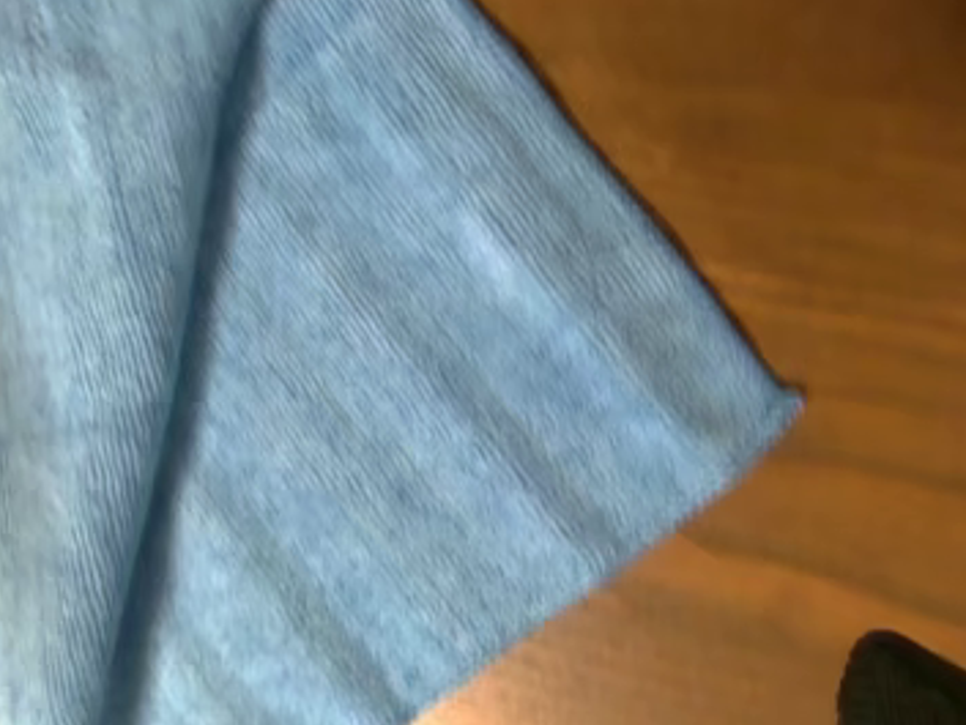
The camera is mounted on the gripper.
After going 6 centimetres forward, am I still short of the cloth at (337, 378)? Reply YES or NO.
YES.
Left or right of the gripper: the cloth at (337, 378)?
Left.
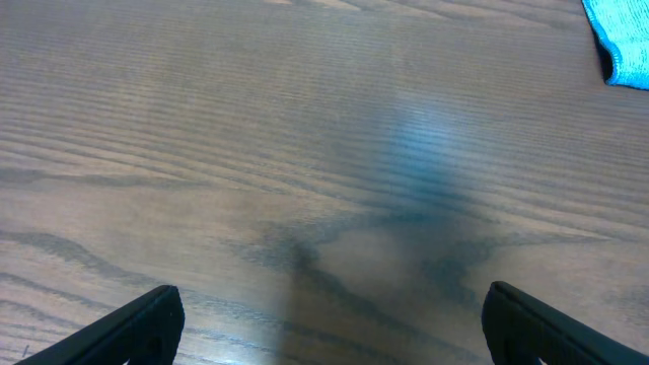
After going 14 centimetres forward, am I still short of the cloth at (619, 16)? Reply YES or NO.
YES.
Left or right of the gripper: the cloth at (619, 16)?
Right.
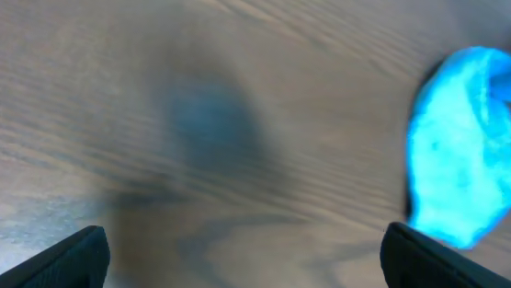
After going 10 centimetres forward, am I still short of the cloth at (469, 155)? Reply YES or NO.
YES.
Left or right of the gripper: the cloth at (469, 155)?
Right.
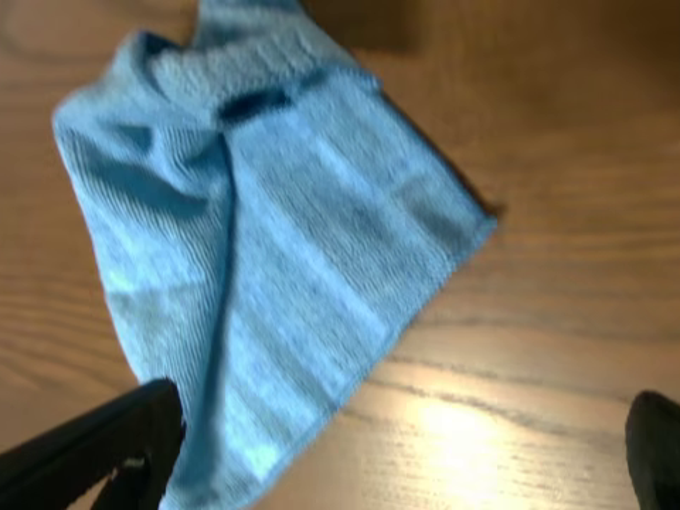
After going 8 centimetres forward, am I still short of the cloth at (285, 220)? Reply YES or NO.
YES.
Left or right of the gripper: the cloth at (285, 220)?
Left.
